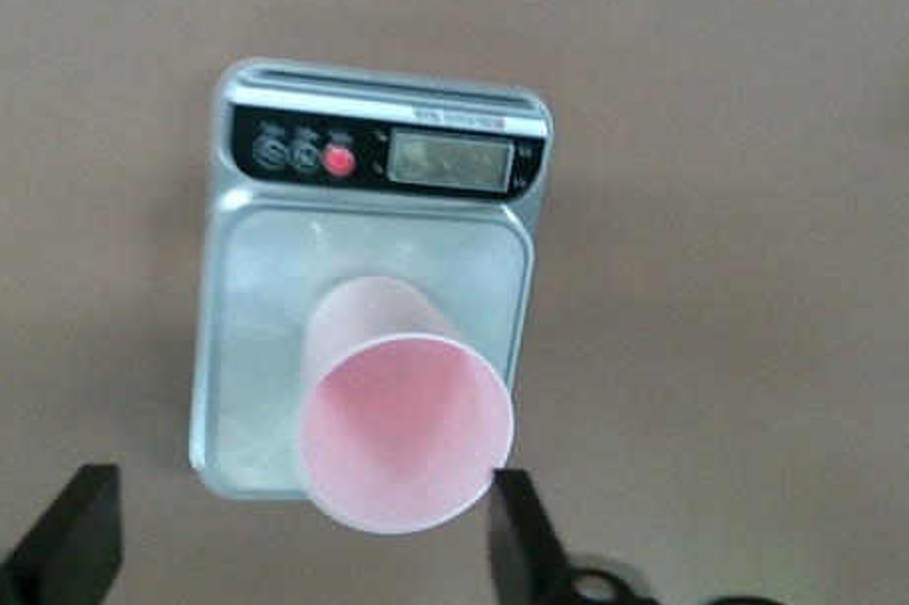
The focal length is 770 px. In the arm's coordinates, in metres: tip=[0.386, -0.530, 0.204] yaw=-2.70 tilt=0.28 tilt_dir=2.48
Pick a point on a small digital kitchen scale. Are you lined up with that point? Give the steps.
Small digital kitchen scale: pixel (351, 176)
Spot straight below the gripper: (275, 210)
Error right in the picture ≈ 0.034 m
Error up in the picture ≈ 0.014 m
Picture right, in the arm's axes = (cos(yaw), sin(yaw)) = (cos(-2.70), sin(-2.70)) = (-0.904, -0.427)
Picture up, in the arm's axes = (-sin(yaw), cos(yaw)) = (0.427, -0.904)
Move = error right × picture right + error up × picture up = 0.034 × (-0.904, -0.427) + 0.014 × (0.427, -0.904) = (-0.025, -0.027) m
Target = tip + move = (0.386, -0.530) + (-0.025, -0.027) = (0.361, -0.557) m
Distance to move = √((-0.025)² + (-0.027)²) = 0.037 m
Lined up (within 0.02 m)? 0.037 ≥ 0.02, so no
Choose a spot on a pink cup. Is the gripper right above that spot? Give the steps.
Pink cup: pixel (390, 474)
Spot straight below the gripper: (275, 210)
Error right in the picture ≈ 0.040 m
Error up in the picture ≈ -0.096 m
Picture right, in the arm's axes = (cos(yaw), sin(yaw)) = (cos(-2.70), sin(-2.70)) = (-0.904, -0.427)
Picture up, in the arm's axes = (-sin(yaw), cos(yaw)) = (0.427, -0.904)
Move = error right × picture right + error up × picture up = 0.040 × (-0.904, -0.427) + (-0.096) × (0.427, -0.904) = (-0.077, 0.070) m
Target = tip + move = (0.386, -0.530) + (-0.077, 0.070) = (0.309, -0.460) m
Distance to move = √((-0.077)² + 0.070²) = 0.104 m
Lined up (within 0.02 m)? 0.104 ≥ 0.02, so no
